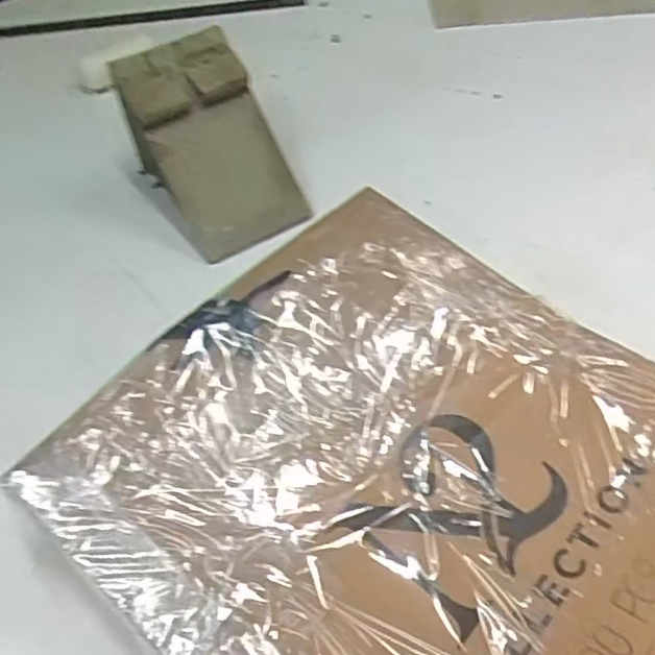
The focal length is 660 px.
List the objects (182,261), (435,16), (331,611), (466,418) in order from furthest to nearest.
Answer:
1. (435,16)
2. (182,261)
3. (466,418)
4. (331,611)

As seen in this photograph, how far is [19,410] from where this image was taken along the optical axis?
1.743 ft

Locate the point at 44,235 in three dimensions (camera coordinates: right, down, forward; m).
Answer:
(-0.270, -0.088, 0.631)

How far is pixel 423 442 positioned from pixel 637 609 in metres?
0.144

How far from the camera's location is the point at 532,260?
60.3cm

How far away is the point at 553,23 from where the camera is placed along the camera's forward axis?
82.2cm

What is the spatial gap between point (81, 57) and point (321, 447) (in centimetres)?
65.3

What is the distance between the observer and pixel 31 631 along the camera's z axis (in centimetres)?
41.8

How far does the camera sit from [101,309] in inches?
23.13

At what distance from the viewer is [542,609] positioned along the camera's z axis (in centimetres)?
35.2

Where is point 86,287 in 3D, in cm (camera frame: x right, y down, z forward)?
(-21.9, -3.6, 60.2)

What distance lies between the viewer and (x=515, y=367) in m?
0.451

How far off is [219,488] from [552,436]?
0.211 meters

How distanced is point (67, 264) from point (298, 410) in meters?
0.318

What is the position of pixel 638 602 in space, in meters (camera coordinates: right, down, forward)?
(0.162, 0.143, 0.345)

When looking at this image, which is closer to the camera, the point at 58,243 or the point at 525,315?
the point at 525,315

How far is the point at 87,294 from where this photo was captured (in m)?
0.597

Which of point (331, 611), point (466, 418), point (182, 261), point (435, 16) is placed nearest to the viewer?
point (331, 611)

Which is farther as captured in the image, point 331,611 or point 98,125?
point 98,125

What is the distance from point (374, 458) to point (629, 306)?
29.2 centimetres

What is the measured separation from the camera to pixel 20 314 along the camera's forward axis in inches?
22.98

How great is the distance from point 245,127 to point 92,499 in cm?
37.8

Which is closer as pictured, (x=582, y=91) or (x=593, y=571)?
(x=593, y=571)
